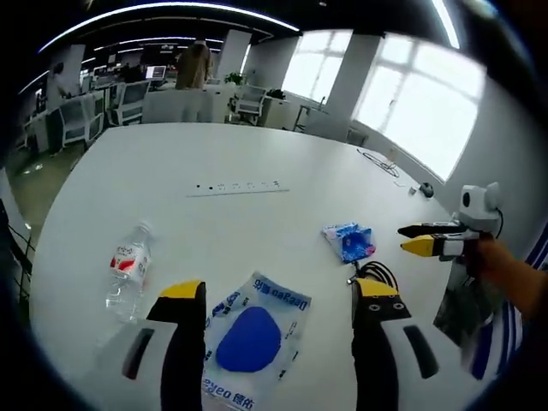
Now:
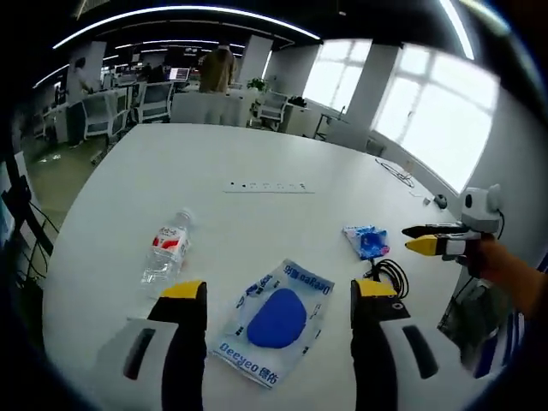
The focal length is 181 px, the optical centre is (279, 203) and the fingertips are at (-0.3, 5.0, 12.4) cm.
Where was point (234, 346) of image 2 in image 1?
[205, 371]
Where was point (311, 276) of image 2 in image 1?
[284, 292]
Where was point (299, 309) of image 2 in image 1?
[272, 329]
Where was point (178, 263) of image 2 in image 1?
[138, 283]
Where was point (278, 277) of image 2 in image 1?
[247, 294]
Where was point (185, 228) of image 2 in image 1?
[142, 244]
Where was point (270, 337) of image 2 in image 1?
[241, 361]
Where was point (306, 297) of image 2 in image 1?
[280, 314]
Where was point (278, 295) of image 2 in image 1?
[248, 315]
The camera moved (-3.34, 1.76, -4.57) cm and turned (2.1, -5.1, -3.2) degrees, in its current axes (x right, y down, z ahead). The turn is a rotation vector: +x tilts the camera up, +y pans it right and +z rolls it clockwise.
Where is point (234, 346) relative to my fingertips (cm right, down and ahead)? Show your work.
Same point in image 1: (205, 371)
Lens distortion: too large to triangulate
Estimated depth ≈ 18.0 cm
Right of the camera ≈ -6.0 cm
Down from the camera ≈ 19.2 cm
Offset = (right, down, depth) − fingertips = (-6.0, 19.2, 18.0) − (-0.3, 5.0, 12.4) = (-5.7, 14.2, 5.6) cm
Between the fingers? no
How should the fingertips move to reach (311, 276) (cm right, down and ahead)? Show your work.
Same point in image 1: (284, 292)
Lens distortion: too large to triangulate
Estimated depth ≈ 29.2 cm
Right of the camera ≈ 5.6 cm
Down from the camera ≈ 12.7 cm
Offset = (right, down, depth) − fingertips = (5.6, 12.7, 29.2) − (-0.3, 5.0, 12.4) = (5.9, 7.7, 16.8) cm
Between the fingers? no
